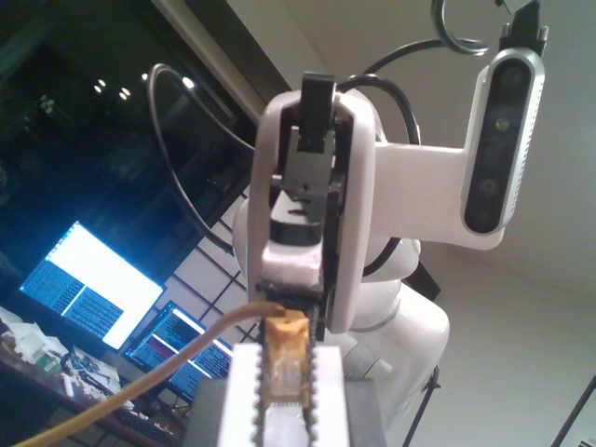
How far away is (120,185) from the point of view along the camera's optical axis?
312.4 centimetres

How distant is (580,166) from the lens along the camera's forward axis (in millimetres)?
2464

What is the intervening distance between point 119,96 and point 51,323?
1.38 metres

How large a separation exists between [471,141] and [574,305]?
3.45 meters

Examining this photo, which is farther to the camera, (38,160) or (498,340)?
(498,340)

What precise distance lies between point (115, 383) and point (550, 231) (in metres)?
2.25

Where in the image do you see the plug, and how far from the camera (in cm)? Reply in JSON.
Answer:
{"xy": [281, 361], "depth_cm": 12.3}

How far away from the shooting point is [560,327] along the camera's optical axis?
324.8 cm

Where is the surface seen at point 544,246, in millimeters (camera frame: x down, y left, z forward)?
(102, -1346, 3142)

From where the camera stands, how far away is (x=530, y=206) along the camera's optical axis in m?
2.92

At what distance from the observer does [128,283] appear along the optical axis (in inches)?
94.40

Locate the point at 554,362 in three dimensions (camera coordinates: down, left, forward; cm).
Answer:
(73.6, -139.5, 312.9)

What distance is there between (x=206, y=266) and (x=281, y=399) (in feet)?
10.77

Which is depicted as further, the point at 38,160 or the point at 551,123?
the point at 38,160

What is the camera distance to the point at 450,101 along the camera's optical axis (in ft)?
8.63

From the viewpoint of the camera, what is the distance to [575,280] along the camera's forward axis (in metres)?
3.22

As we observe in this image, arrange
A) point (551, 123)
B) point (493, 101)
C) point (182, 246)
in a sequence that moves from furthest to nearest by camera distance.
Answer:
point (182, 246)
point (551, 123)
point (493, 101)

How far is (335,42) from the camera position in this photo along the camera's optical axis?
2843mm
